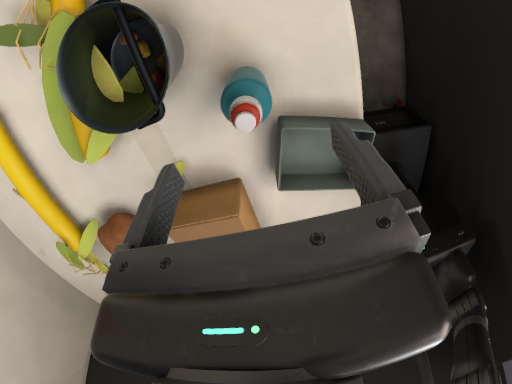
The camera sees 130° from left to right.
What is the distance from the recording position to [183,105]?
300 mm

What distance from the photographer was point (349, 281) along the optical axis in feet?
0.162

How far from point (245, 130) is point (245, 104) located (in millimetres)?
22

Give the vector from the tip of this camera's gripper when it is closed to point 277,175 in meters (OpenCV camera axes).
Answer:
(0.036, 0.001, 0.195)

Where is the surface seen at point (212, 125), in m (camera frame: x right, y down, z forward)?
(-0.065, -0.100, 0.324)

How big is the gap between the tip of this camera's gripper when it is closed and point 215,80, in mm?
186

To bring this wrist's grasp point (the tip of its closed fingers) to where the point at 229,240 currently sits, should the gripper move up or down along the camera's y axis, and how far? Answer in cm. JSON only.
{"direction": "down", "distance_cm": 4.2}

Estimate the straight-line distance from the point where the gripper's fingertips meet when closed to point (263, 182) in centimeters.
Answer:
24.7

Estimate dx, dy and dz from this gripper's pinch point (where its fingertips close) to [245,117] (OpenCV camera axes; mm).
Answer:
(-6, -35, 25)

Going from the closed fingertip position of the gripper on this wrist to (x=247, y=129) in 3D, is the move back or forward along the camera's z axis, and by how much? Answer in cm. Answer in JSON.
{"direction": "forward", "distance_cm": 3.3}

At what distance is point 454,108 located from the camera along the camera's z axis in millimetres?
612

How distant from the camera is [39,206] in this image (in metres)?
0.353

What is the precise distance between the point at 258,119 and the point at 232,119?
2.3 centimetres

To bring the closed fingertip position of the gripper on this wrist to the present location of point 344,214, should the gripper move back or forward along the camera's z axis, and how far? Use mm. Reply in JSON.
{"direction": "back", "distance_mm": 87}

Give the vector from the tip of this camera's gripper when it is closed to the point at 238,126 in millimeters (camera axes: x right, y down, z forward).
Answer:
(-12, -28, 31)

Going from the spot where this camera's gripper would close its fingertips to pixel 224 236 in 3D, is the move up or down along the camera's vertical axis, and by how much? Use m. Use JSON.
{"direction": "down", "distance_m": 0.041}

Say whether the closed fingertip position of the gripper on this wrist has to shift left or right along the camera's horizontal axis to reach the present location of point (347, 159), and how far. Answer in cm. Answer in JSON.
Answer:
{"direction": "right", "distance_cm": 5.3}

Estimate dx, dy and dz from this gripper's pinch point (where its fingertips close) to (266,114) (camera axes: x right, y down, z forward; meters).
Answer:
(0.014, -0.054, 0.071)

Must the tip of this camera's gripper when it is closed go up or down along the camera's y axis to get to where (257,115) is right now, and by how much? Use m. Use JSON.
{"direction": "up", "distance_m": 0.039}

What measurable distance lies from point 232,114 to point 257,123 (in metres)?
0.023
